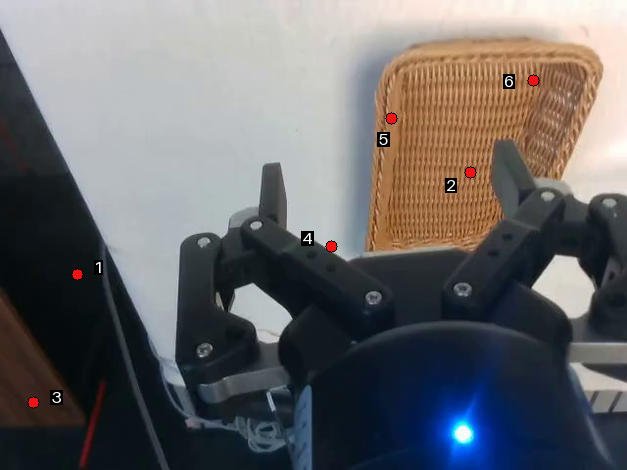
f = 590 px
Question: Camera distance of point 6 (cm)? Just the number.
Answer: 57.0

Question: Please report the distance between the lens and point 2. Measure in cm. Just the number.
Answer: 64.4

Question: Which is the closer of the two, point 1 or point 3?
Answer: point 3

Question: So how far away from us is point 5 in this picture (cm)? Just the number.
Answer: 54.9

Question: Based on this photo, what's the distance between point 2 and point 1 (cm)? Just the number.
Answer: 142.2

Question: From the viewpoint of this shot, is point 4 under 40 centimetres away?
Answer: No.

